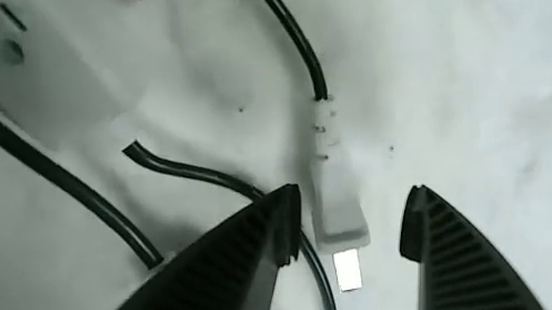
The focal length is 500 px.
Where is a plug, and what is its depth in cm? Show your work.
Location: (340, 221)
Edges: (314, 200), (357, 189)
Span in the image = √((357 − 314)² + (200 − 189)²) = 44 px
Physical span ≈ 1.3 cm
Distance from the camera = focal length × physical span ÷ span in the image = 500 × 1.3 ÷ 44 = 14.8 cm
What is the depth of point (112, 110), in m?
0.11
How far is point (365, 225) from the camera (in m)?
0.14
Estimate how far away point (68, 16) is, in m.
0.11
